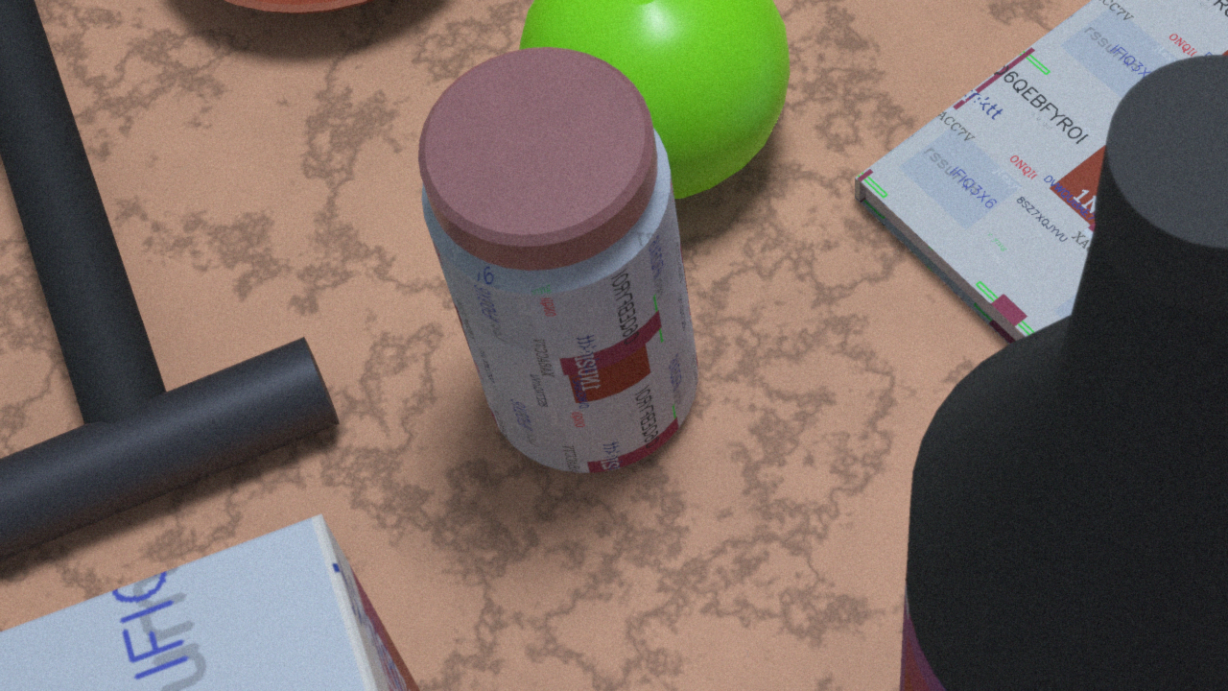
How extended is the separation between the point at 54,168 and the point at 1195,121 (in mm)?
432

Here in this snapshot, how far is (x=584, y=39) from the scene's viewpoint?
1.903 feet

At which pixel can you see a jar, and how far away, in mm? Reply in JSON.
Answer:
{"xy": [562, 255], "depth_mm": 488}

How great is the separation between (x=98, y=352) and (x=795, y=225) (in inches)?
8.11

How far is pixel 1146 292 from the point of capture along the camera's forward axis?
0.926 feet

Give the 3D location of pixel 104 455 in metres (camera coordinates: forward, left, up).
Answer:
(0.582, 0.141, -0.030)

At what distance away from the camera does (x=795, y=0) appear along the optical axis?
664 mm

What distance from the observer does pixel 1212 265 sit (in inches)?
10.63

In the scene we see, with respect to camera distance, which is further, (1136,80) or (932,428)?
(1136,80)

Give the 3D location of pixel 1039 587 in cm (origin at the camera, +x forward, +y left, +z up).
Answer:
(34.7, -7.0, -4.0)

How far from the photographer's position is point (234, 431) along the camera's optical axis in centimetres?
58.6

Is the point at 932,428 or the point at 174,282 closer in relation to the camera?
the point at 932,428

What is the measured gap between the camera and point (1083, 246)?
0.597m

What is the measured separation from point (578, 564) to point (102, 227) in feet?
0.582

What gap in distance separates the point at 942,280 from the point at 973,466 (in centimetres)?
26.0

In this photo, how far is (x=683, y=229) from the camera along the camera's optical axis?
2.060 feet

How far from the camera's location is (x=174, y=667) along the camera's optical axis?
34.6 centimetres

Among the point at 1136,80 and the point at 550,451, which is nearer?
the point at 550,451
